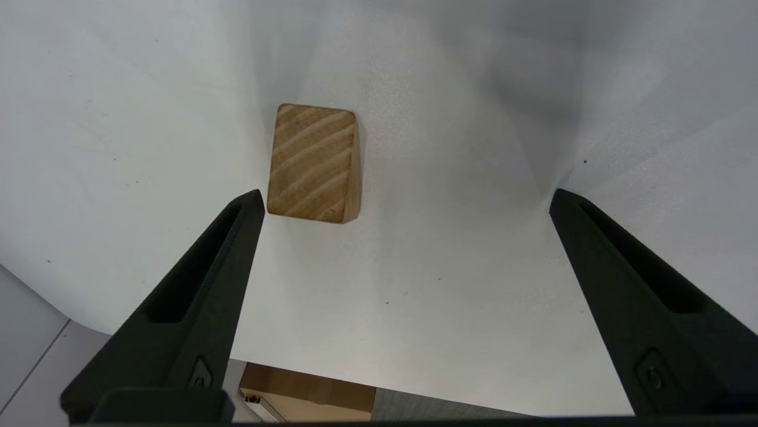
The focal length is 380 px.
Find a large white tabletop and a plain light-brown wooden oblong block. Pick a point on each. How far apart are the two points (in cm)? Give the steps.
Large white tabletop: pixel (461, 296), depth ≈ 18.6 cm
Plain light-brown wooden oblong block: pixel (312, 163), depth ≈ 11.9 cm
Difference across the image ≈ 8.1 cm
Depth difference = 18.6 − 11.9 = 6.7 cm
Straight-line distance = √(difference across the image² + depth difference²) = √(8.1² + 6.7²) = 10.5 cm
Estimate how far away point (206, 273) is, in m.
0.092
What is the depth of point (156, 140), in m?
0.142
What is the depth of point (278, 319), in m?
0.241
